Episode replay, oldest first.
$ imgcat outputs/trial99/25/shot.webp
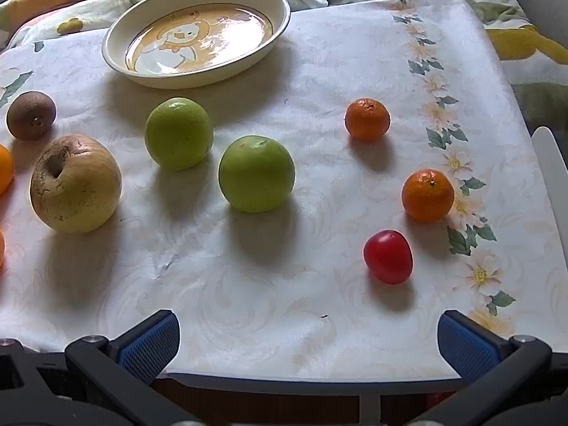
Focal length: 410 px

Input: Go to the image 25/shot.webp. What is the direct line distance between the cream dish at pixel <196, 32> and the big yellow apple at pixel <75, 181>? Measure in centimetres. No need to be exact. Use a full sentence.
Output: The cream dish at pixel <196, 32> and the big yellow apple at pixel <75, 181> sit about 25cm from each other.
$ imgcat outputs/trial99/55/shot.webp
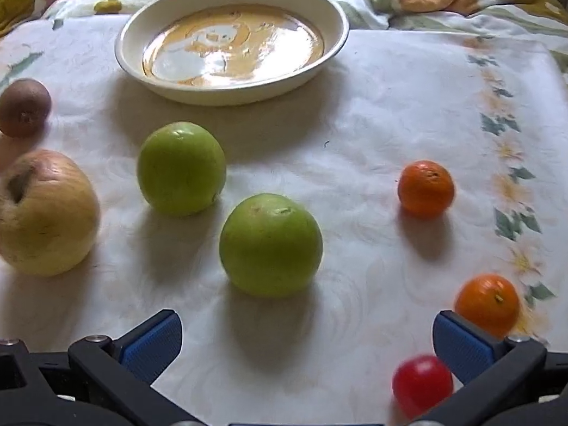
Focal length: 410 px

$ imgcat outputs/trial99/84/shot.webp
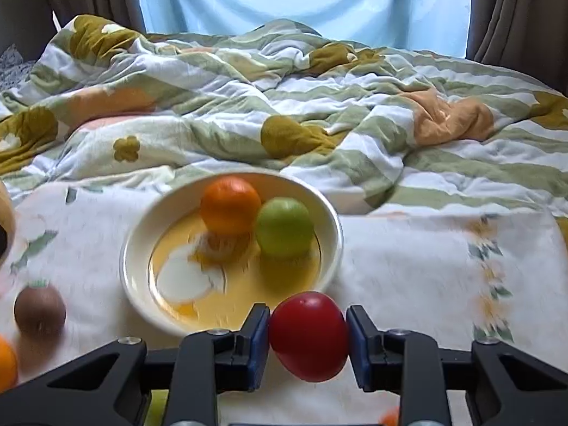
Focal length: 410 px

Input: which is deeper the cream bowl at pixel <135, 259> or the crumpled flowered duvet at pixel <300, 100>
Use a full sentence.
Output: Between the cream bowl at pixel <135, 259> and the crumpled flowered duvet at pixel <300, 100>, the greater distance from the camera belongs to the crumpled flowered duvet.
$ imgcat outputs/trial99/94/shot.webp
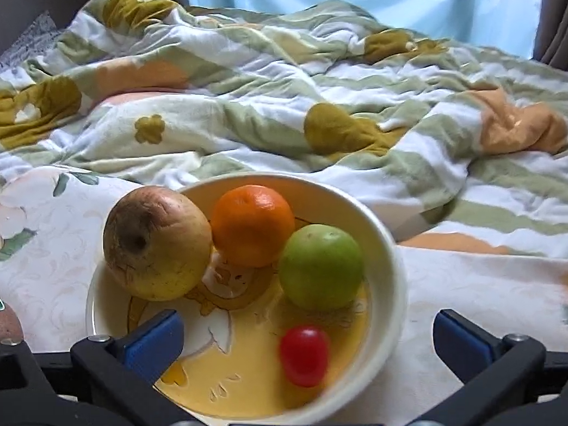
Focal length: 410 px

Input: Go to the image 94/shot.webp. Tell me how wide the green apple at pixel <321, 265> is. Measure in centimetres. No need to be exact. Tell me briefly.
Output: Measured across, the green apple at pixel <321, 265> comes to 5cm.
